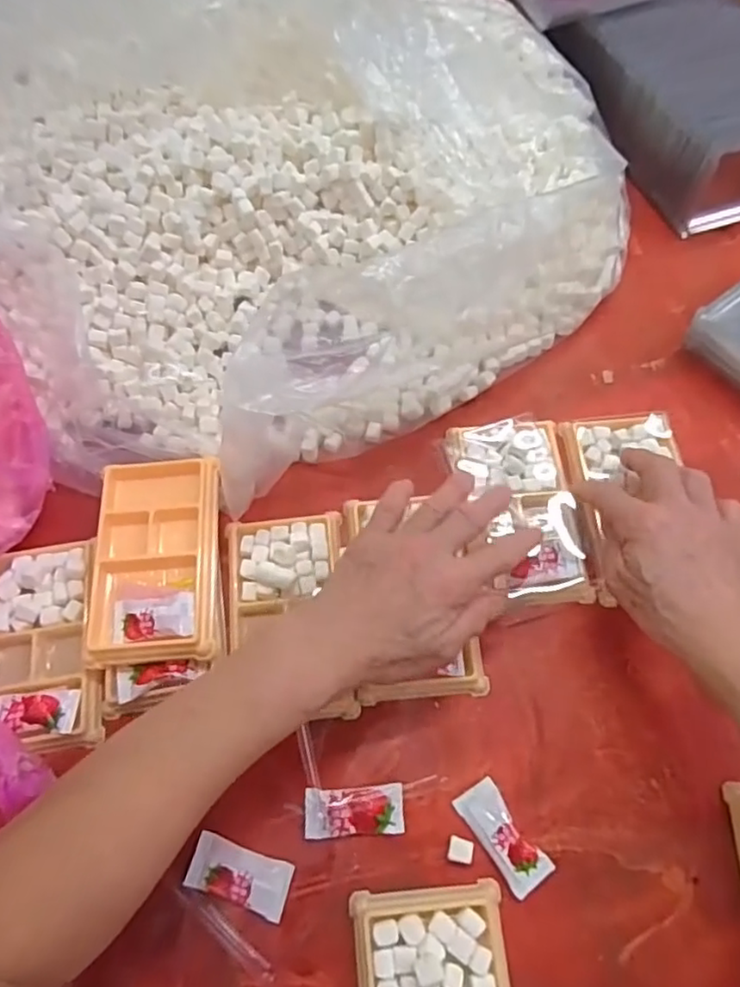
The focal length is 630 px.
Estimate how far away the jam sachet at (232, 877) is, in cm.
35.3
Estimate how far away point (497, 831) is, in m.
0.352
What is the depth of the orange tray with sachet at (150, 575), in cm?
41.7
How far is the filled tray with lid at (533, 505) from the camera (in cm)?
43.9
